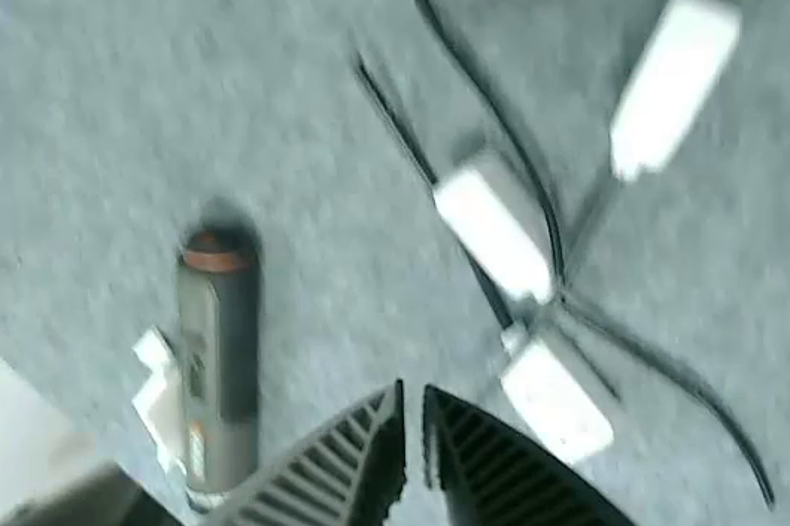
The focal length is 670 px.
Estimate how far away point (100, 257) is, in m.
0.379
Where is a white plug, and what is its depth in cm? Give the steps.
Location: (687, 54)
Endpoints: (634, 71), (701, 105)
Apparent span = sqrt((701 - 634)**2 + (105 - 71)**2) = 75 px
Real span ~ 2.3 cm
Distance = focal length * real span / apparent span = 670 * 2.3 / 75 = 20.5 cm
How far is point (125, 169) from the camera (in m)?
0.346
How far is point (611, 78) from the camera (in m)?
0.235
